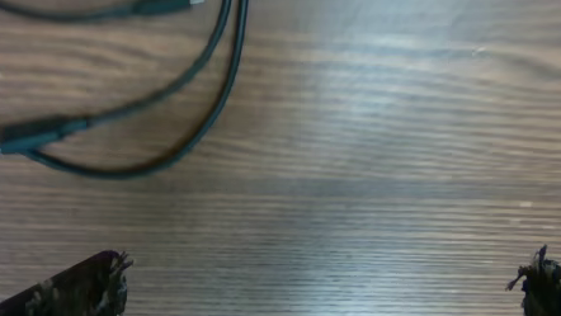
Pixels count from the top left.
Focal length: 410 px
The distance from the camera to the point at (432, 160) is 207 millimetres.
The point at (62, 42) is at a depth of 204 millimetres.
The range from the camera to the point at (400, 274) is 221 millimetres.
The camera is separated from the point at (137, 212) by 220 millimetres.
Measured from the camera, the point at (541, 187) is 208 millimetres away.
